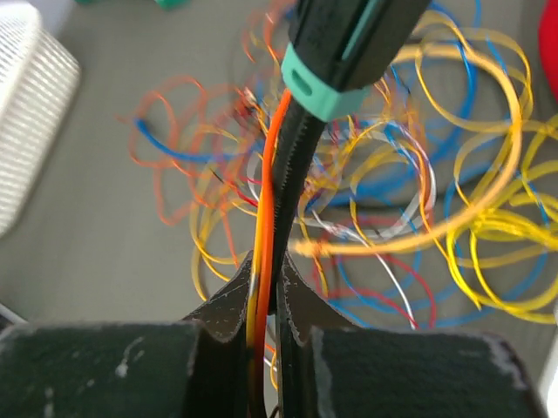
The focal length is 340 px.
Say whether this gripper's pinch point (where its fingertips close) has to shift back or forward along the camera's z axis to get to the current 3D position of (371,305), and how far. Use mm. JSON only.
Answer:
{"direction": "forward", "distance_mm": 120}

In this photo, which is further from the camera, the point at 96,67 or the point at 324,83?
the point at 96,67

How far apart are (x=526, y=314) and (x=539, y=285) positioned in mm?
22

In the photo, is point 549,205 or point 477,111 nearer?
point 549,205

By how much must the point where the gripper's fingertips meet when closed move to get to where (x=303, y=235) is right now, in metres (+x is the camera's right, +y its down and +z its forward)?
(0.026, 0.001, 0.156)

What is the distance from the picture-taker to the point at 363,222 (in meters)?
0.289

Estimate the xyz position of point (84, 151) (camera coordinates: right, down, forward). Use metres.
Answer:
(-0.269, -0.084, 0.468)

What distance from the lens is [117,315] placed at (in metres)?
0.366

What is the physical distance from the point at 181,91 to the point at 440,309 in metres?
0.371

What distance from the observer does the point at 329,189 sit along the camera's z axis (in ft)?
1.009

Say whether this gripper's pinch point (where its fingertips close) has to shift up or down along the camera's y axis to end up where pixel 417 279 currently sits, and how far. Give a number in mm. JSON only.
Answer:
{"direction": "down", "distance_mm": 32}

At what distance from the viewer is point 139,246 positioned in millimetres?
381

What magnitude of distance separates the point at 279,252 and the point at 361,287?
0.625 ft

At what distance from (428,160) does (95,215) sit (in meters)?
0.382

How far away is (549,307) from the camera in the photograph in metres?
0.225

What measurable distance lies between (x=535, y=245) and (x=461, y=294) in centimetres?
6.1

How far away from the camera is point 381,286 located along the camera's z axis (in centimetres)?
27.0

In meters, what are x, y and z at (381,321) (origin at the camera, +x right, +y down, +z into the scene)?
(0.079, 0.085, 0.263)

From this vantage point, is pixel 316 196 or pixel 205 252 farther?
pixel 205 252

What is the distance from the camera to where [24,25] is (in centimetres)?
51.3

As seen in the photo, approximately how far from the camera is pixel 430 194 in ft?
0.898

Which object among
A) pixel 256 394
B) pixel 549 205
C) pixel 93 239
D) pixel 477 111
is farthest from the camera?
pixel 93 239

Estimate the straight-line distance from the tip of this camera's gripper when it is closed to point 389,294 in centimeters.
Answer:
15.4

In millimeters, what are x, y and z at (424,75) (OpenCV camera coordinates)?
(132, -124, 307)

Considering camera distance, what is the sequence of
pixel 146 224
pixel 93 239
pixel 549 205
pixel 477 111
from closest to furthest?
1. pixel 549 205
2. pixel 477 111
3. pixel 146 224
4. pixel 93 239

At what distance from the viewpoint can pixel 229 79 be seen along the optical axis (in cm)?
39.9

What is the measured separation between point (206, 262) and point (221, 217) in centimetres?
4.8
